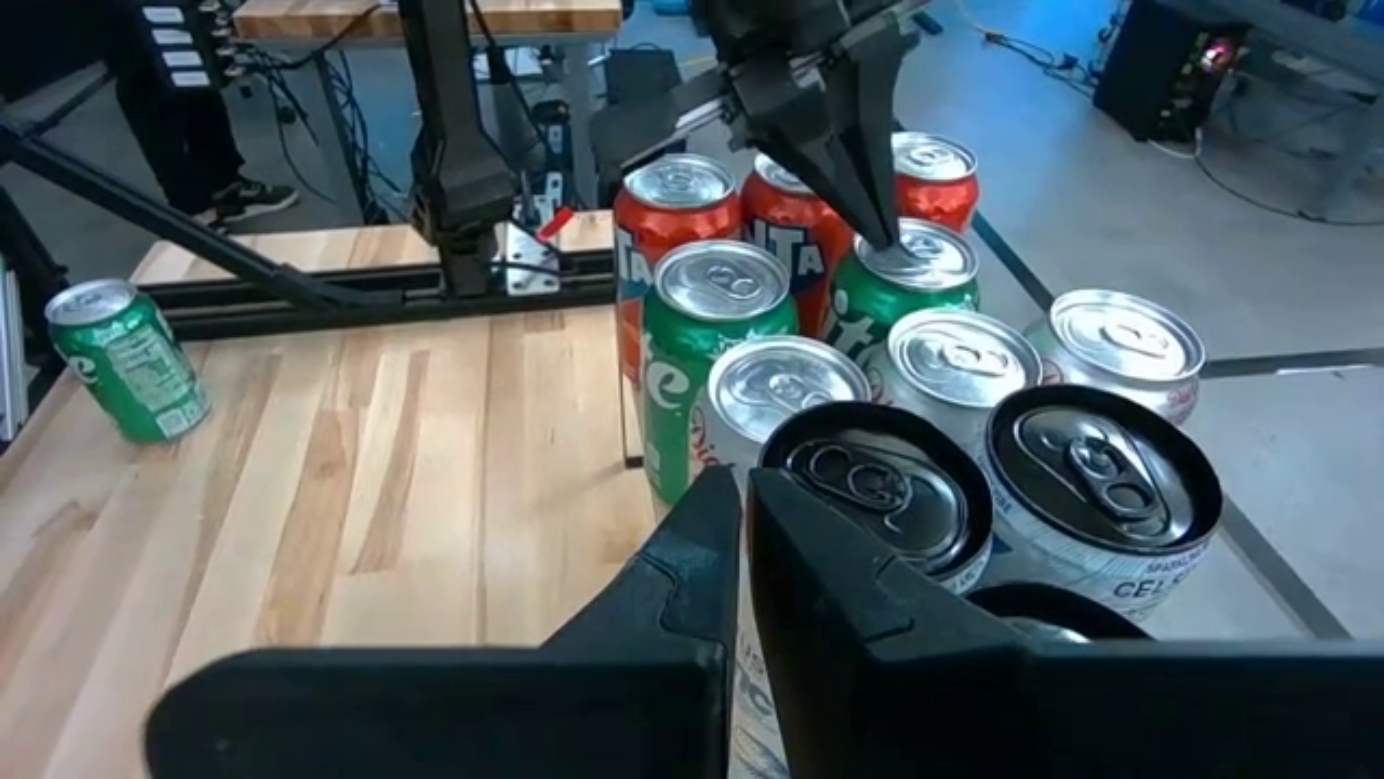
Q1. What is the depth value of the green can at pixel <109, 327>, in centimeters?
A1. That's 48.6 cm.

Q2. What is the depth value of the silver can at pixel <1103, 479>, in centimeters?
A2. That's 16.6 cm.

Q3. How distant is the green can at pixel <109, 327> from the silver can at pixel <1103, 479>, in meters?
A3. Just about 0.602 m.

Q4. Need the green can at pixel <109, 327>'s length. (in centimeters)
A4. Roughly 12.8 cm at its longest.

